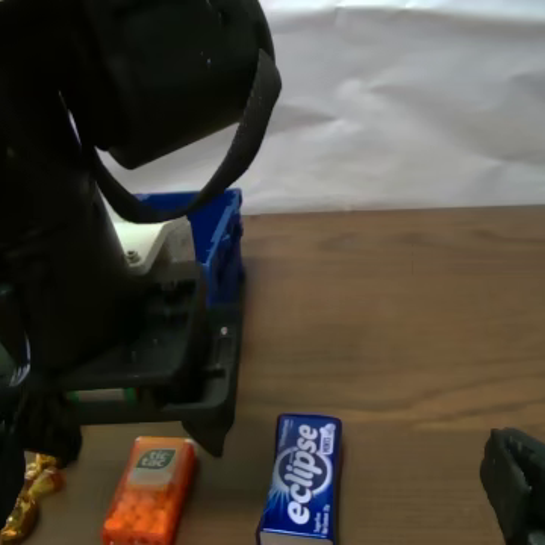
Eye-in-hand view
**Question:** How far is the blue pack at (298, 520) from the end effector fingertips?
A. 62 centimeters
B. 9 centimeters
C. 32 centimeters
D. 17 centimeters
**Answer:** D. 17 centimeters

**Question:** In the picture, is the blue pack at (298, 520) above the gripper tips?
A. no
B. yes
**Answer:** A. no

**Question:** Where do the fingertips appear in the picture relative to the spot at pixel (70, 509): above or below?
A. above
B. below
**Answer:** A. above

